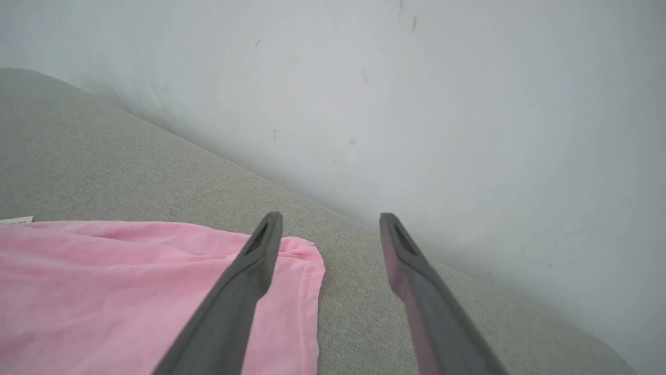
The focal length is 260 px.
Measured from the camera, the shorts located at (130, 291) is 20.7 cm away.
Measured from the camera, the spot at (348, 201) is 42.9 cm away.
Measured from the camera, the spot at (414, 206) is 38.2 cm away.
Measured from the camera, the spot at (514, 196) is 31.2 cm away.
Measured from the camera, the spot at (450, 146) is 30.4 cm away.
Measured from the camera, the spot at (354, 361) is 21.4 cm away.
